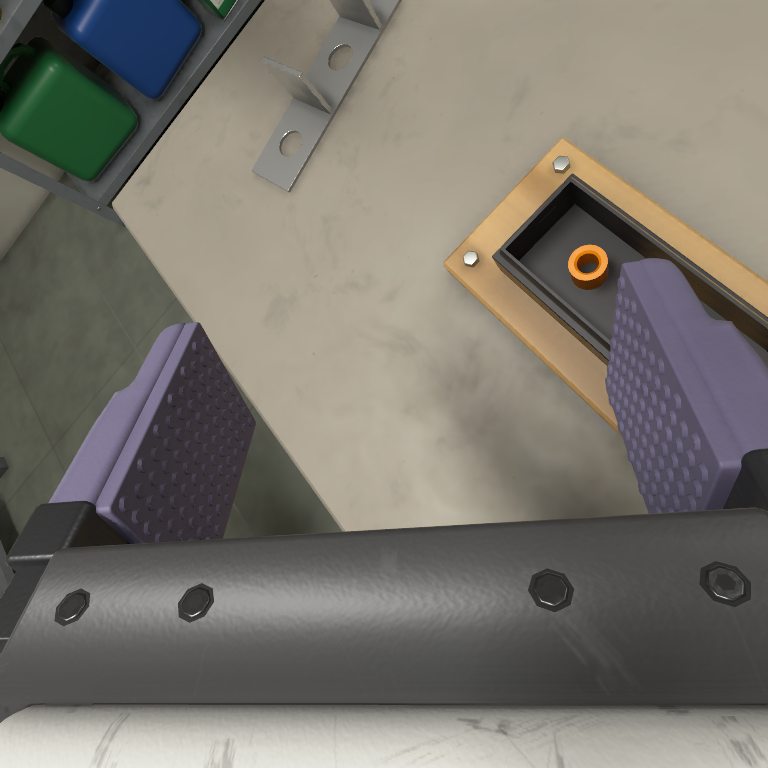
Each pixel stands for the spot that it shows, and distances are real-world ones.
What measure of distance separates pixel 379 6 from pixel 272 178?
0.15m

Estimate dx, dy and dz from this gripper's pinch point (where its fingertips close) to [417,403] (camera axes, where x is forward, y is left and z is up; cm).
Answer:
(21.0, -1.5, -2.0)

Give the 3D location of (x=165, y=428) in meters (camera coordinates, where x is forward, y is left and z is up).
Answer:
(0.108, 0.045, -0.009)

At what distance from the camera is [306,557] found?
68mm

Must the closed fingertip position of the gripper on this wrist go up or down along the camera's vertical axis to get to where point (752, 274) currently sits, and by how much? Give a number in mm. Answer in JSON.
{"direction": "up", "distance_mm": 46}

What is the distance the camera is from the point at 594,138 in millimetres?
318

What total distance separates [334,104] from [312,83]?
0.03 m

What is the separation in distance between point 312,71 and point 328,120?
0.161 feet

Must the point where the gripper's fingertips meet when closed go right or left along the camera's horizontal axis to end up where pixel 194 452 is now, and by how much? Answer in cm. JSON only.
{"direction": "left", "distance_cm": 4.9}

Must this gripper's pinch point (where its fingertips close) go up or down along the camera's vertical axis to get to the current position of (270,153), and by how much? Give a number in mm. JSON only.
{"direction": "up", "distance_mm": 176}

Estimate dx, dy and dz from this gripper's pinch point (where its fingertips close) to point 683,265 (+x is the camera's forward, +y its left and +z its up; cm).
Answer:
(11.2, -13.1, 4.7)

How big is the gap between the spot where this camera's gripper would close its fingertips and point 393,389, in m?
0.22

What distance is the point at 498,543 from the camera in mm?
64

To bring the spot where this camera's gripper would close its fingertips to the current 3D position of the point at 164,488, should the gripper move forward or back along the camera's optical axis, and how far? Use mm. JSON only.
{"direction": "back", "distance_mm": 26}

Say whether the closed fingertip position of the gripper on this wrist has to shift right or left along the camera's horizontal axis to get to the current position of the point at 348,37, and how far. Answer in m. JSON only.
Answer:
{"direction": "left", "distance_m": 0.033}

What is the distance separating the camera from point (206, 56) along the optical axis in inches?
58.24

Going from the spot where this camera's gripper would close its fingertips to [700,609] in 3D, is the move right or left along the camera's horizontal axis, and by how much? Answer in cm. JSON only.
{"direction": "right", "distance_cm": 2.6}

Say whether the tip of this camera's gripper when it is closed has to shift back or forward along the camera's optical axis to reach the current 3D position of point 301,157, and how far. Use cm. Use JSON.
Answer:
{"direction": "forward", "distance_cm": 27.4}

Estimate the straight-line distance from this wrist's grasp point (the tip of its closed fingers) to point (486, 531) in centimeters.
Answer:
7.1

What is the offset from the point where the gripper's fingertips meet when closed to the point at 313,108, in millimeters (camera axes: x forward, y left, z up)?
(276, 61, 205)
